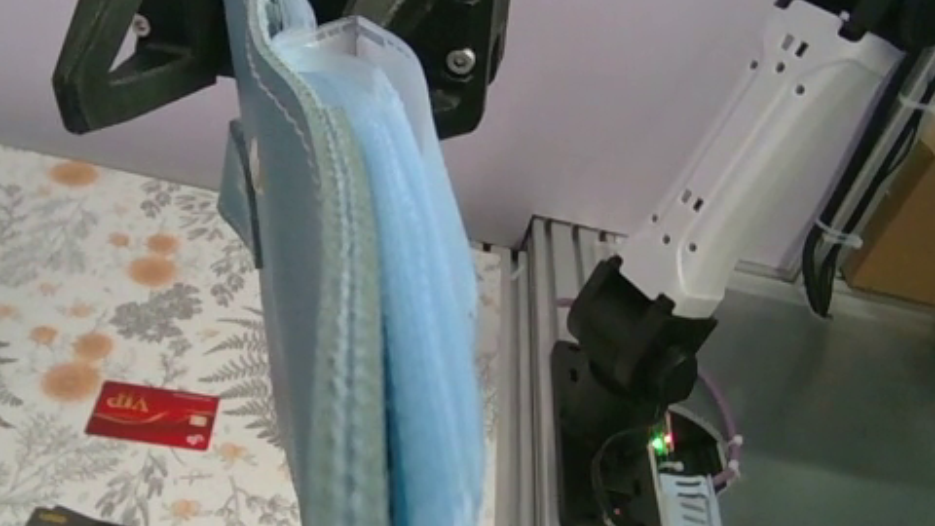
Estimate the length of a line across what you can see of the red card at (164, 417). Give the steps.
True size ≈ 8.5 cm
Edges: (93, 406), (212, 425)
Size in the image = √((212 − 93)² + (425 − 406)²) = 121 px
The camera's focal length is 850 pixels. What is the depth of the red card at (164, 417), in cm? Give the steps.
Distance = focal length × true size ÷ size in the image = 850 × 8.5 ÷ 121 = 59.7 cm
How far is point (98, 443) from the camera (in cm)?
57.3
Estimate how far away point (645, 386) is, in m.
0.573
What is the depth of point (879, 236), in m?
0.855
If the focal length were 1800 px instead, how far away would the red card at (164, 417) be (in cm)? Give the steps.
Distance = focal length × true size ÷ size in the image = 1800 × 8.5 ÷ 121 = 126.4 cm
